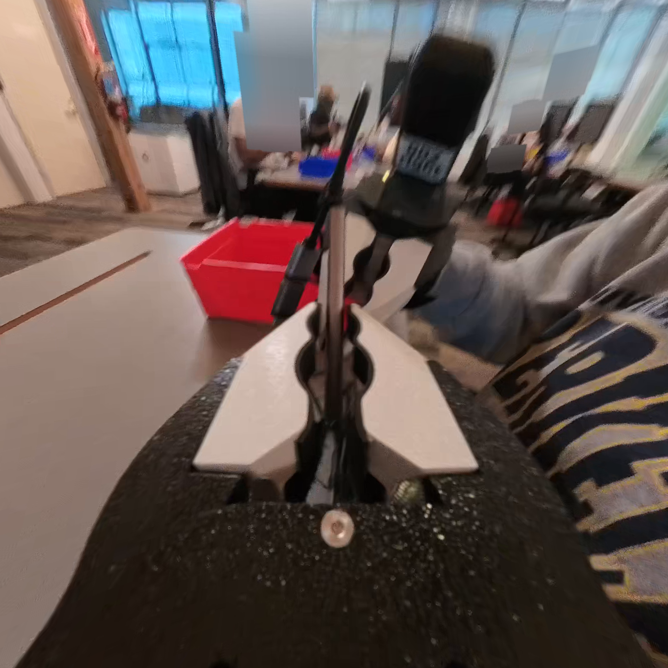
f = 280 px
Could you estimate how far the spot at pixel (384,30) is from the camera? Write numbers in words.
Four hundred eighty centimetres

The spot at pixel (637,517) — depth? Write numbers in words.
Seventeen centimetres

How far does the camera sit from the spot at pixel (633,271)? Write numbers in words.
Twenty-four centimetres

